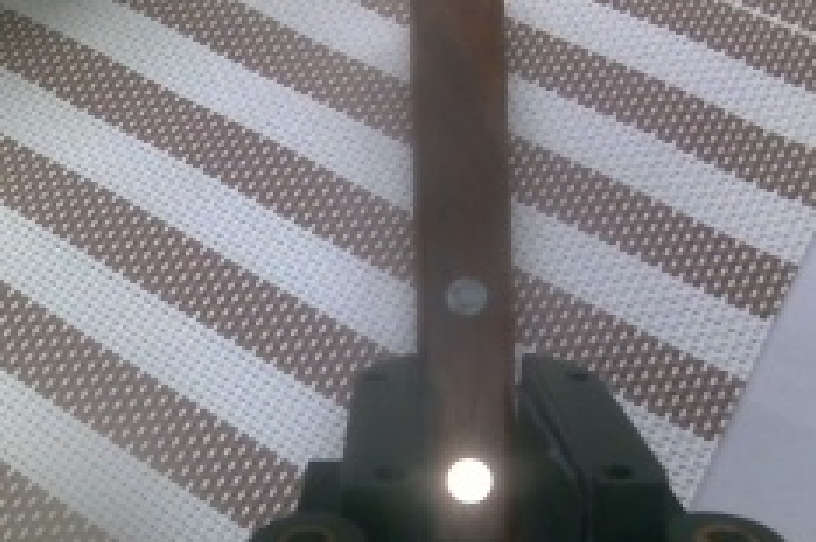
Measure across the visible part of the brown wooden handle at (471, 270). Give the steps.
Actual span ≈ 1.1 cm
Endpoints: (420, 272), (511, 269)
Apparent span = √((511 − 420)² + (272 − 269)²) = 91 px
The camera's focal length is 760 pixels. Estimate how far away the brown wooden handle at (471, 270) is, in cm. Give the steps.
Depth = focal length × actual span / apparent span = 760 × 1.1 / 91 = 9.2 cm
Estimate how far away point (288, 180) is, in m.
0.127
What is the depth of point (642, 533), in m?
0.069
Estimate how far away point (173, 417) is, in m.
0.114
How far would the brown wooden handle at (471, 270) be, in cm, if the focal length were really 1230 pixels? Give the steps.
Depth = focal length × actual span / apparent span = 1230 × 1.1 / 91 = 14.9 cm
